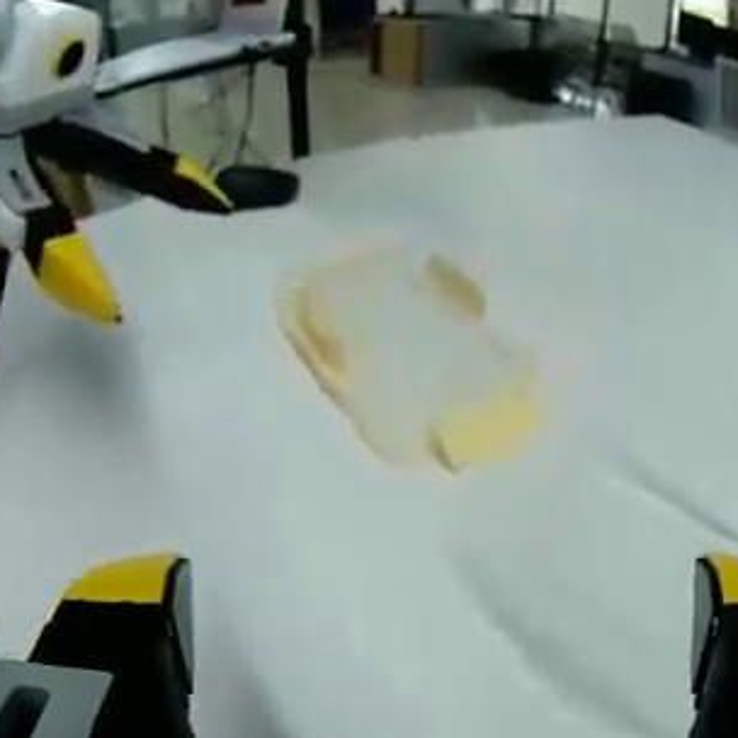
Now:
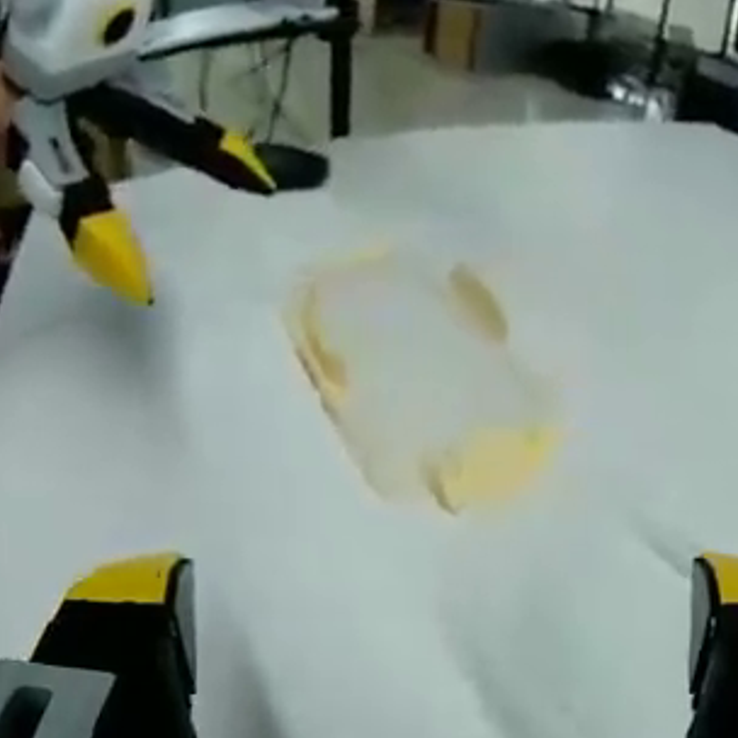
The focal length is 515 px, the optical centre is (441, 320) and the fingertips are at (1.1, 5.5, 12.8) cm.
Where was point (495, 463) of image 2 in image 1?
[488, 426]
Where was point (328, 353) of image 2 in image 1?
[326, 339]
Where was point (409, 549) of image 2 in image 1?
[418, 508]
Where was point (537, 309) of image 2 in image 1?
[512, 288]
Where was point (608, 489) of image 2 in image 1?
[594, 440]
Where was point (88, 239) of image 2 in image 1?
[52, 262]
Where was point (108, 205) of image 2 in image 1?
[71, 228]
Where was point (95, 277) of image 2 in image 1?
[61, 299]
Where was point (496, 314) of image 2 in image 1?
[473, 295]
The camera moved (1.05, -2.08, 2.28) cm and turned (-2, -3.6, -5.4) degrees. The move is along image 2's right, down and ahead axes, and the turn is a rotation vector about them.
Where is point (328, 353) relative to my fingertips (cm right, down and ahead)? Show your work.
Same point in image 1: (326, 339)
Lens distortion: small
Without the rotation = (326, 339) rotated by (2, 3.6, 5.4) degrees = (359, 312)
Parallax in y = 312 - 353 = -41 px
Pixels from centre = 312 - 320 = -8 px
Depth = (focal length * move down - pixels from centre * move ahead) / parallax = (515 * (-2.08) - (-8) * 2.28) / (-41) = (-1071.2 - (-18.24)) / (-41) = -1052.96 / (-41) = 25.7 cm
Right of the camera = (x - centre x) * depth / focal length = (328 - 441) * 25.7 / 515 = -5.6 cm
Down from the camera = (y - centre y) * depth / focal length = (353 - 320) * 25.7 / 515 = 1.6 cm
From the fingertips = (right, down, depth) - fingertips = (-5.6, 1.6, 25.7) - (1.1, 5.5, 12.8) = (-6.7, -3.9, 12.9) cm
If I closed now, would that point be between the fingertips? no
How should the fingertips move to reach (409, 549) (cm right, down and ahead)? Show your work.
Same point in image 1: (418, 508)
Lens distortion: too large to triangulate
Depth: about 20.4 cm
Right of the camera: about -1.4 cm
Down from the camera: about 9.8 cm
From the fingertips = (right, down, depth) - fingertips = (-1.4, 9.8, 20.4) - (1.1, 5.5, 12.8) = (-2.5, 4.3, 7.6) cm
If I closed now, would that point be between the fingertips? no
